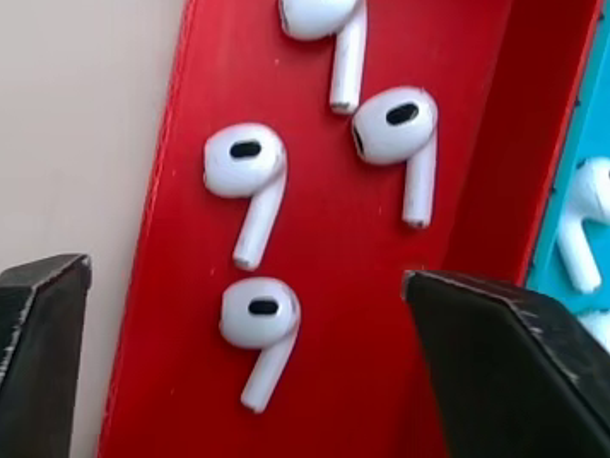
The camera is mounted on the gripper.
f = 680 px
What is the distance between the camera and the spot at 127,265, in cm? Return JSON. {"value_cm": 14.9}
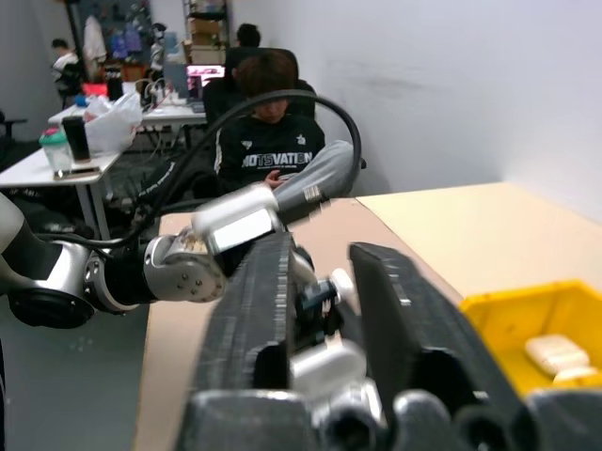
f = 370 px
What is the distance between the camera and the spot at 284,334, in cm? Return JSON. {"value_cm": 6.0}
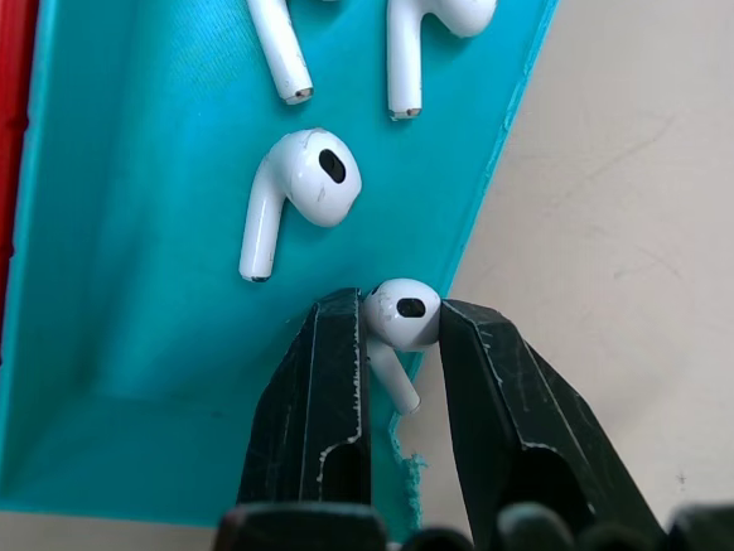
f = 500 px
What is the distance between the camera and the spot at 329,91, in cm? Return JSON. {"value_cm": 9.1}
